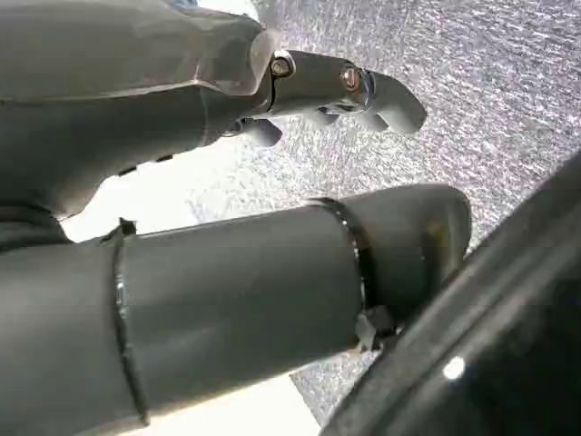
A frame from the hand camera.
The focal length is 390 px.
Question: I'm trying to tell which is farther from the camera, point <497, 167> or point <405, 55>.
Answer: point <405, 55>

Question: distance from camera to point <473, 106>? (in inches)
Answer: 21.5

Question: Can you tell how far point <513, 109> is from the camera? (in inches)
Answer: 19.7

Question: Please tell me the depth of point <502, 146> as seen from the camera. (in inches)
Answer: 20.4

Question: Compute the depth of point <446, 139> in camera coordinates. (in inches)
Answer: 23.2

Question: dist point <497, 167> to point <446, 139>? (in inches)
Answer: 3.8

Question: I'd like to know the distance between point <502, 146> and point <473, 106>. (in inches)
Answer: 3.0

